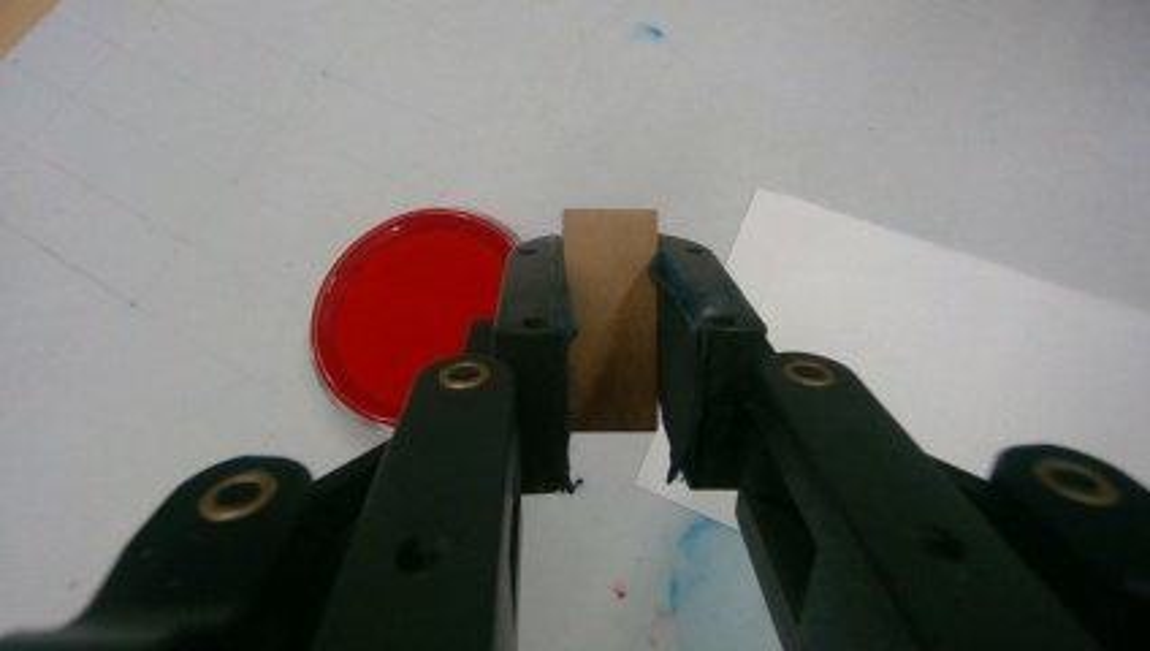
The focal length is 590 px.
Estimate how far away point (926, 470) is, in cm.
6.1
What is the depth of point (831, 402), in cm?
7.2
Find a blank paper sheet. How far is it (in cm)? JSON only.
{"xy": [934, 337], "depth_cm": 18.5}
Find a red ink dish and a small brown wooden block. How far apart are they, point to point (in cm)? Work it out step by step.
Red ink dish: at (410, 310), depth ~ 19.6 cm
Small brown wooden block: at (611, 318), depth ~ 10.2 cm
Difference across the image ~ 6.1 cm
Depth difference = 19.6 - 10.2 = 9.4 cm
Distance = sqrt(difference across the image**2 + depth difference**2) = sqrt(6.1**2 + 9.4**2) = 11.2 cm
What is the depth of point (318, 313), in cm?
19.5
